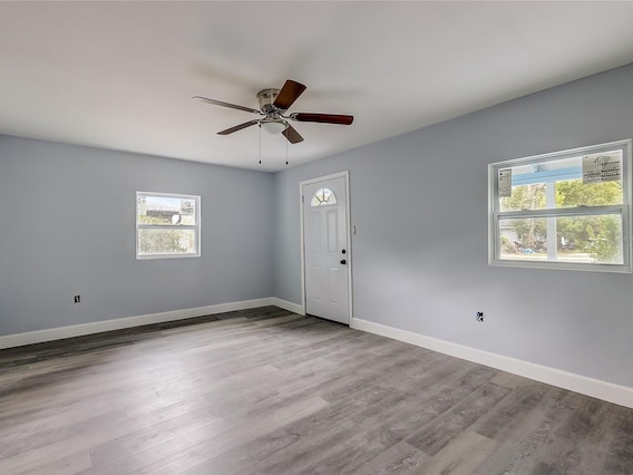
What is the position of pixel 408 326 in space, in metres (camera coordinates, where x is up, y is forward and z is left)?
(-1.08, 3.91, -1.11)

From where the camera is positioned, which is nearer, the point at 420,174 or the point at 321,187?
the point at 420,174

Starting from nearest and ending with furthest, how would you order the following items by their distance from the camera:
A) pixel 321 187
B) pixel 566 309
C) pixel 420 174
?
pixel 566 309 → pixel 420 174 → pixel 321 187

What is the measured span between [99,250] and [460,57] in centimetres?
469

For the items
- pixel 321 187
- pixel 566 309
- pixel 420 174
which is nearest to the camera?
pixel 566 309

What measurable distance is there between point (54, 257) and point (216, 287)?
7.45ft

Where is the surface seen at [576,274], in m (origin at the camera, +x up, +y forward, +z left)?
(-0.31, 2.74, -2.16)

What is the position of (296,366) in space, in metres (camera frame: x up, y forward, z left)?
(-1.30, 3.19, 0.20)

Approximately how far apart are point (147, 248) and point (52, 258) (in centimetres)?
114

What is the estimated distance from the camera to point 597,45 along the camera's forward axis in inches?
87.5

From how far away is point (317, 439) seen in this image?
6.64 feet

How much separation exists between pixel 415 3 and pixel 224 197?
429 cm

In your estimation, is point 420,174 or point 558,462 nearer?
point 558,462

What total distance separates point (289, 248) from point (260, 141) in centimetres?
221

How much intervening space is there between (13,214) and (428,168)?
16.3 feet

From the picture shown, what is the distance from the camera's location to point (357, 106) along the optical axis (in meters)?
3.09

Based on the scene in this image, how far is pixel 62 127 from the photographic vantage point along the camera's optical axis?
3401 mm

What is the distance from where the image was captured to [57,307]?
3.91m

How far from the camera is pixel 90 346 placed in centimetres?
368

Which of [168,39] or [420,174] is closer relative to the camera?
[168,39]

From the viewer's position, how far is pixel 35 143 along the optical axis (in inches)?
149

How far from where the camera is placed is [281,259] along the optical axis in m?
5.88

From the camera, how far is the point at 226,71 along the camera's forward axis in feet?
7.78
